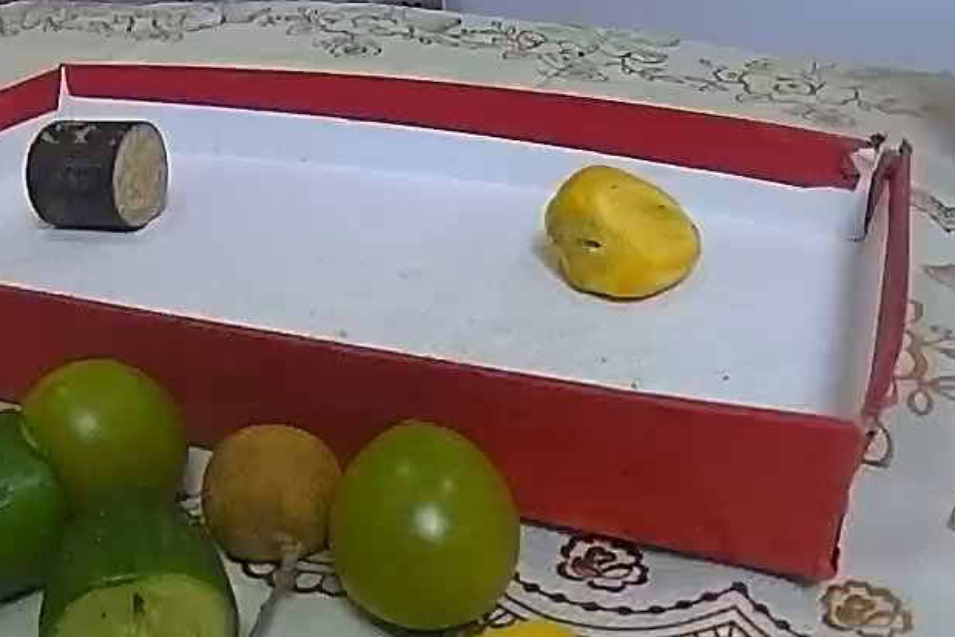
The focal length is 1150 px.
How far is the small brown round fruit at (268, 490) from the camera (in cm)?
22.2
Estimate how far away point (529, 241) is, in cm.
35.1
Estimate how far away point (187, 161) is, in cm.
40.7
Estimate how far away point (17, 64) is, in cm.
55.6
